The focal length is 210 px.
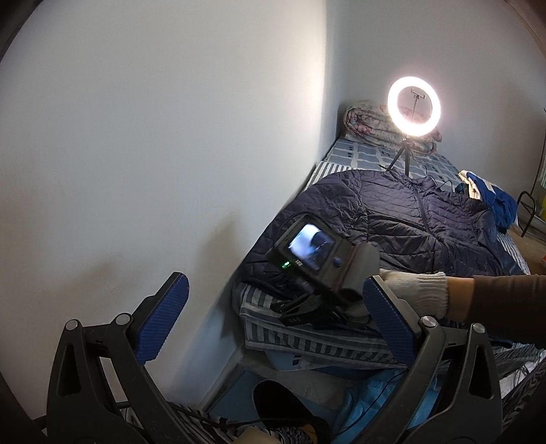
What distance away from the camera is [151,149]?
0.17 meters

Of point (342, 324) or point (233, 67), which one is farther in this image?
point (342, 324)

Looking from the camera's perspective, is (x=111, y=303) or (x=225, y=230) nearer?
(x=111, y=303)

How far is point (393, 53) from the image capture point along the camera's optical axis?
114.1cm

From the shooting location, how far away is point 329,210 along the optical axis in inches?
21.36

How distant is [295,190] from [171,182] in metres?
0.51

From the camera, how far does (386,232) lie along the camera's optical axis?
47.5 centimetres

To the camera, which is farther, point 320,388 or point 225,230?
point 320,388

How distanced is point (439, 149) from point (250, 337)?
2.08m

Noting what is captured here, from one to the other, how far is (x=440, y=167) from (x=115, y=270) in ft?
5.48

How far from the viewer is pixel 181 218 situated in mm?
232

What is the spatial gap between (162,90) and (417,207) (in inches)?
28.81

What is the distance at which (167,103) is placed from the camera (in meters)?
0.16

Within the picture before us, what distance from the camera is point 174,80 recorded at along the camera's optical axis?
0.16m

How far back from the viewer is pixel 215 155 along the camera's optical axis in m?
0.26

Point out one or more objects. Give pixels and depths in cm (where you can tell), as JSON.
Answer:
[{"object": "white wall", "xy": [154, 137], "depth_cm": 16.2}, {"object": "dark navy quilted puffer jacket", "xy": [420, 219], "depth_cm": 53.6}, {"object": "lit ring light", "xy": [414, 107]}, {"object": "rolled floral quilt", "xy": [369, 123], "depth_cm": 125.8}, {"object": "blue-and-white striped sheet", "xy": [369, 161], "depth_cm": 102.7}]

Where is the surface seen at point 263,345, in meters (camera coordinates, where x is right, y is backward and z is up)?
(-0.024, -0.356, -0.255)

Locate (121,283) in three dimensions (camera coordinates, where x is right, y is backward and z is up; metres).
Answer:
(-0.155, -0.159, -0.068)
